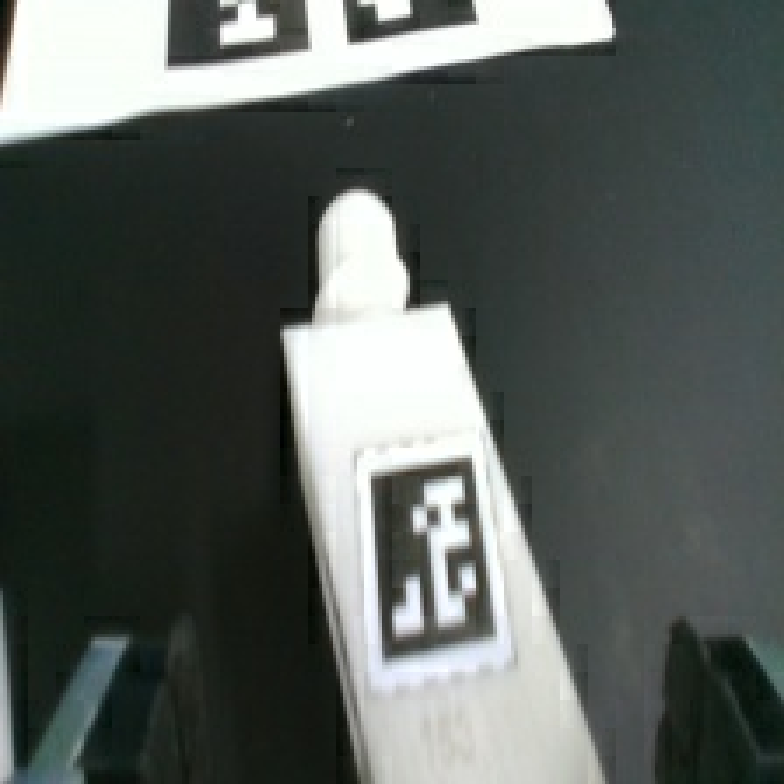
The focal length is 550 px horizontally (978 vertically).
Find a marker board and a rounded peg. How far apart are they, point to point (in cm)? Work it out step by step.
Marker board: pixel (316, 54), depth ≈ 19.6 cm
Rounded peg: pixel (358, 239), depth ≈ 13.8 cm
Offset across the image ≈ 4.9 cm
Depth offset = 19.6 - 13.8 = 5.8 cm
Distance = √(offset across the image² + depth offset²) = √(4.9² + 5.8²) = 7.6 cm
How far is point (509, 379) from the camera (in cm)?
15.6
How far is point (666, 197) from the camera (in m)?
0.181
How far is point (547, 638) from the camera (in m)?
0.097
